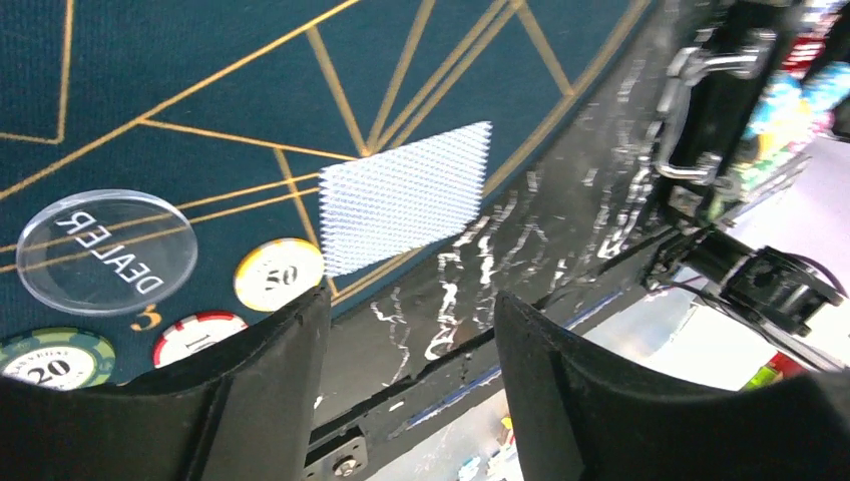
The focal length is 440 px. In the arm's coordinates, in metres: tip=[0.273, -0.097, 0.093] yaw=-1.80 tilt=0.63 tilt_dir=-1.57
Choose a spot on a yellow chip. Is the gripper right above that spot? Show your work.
Yellow chip: at (282, 270)
Spot straight below the gripper: (326, 203)
Gap right in the image ~ -0.026 m
Gap up in the image ~ -0.027 m
Image right, in the arm's axes = (cos(yaw), sin(yaw)) = (cos(-1.80), sin(-1.80)) = (-0.227, -0.974)
Image up, in the arm's axes = (-sin(yaw), cos(yaw)) = (0.974, -0.227)
Move = gap right * image right + gap up * image up = -0.026 * (-0.227, -0.974) + (-0.027) * (0.974, -0.227) = (-0.020, 0.031) m
Target = tip + move = (0.273, -0.097) + (-0.020, 0.031) = (0.253, -0.066) m
Length of the move = sqrt((-0.020)**2 + 0.031**2) = 0.037 m
Lined up (within 0.02 m)? 0.037 >= 0.02, so no
